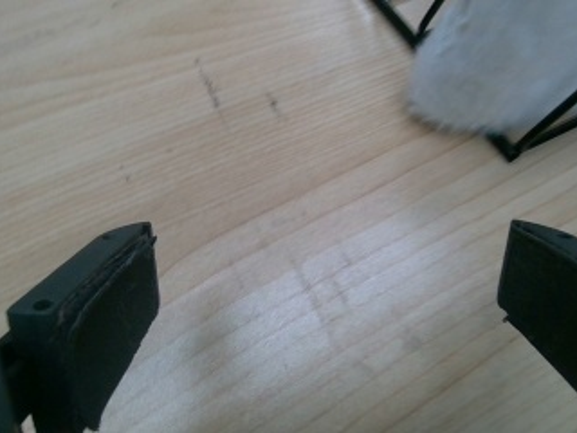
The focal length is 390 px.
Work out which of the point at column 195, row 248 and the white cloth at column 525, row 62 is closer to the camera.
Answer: the white cloth at column 525, row 62
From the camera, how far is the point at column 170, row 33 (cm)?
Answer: 17.7 cm
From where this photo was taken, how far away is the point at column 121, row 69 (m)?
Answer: 0.169 m
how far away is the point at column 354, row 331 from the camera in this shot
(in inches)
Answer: 4.7 in
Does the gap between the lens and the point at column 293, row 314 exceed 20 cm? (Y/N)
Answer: N
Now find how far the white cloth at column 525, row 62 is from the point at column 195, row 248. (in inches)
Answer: 4.5 in
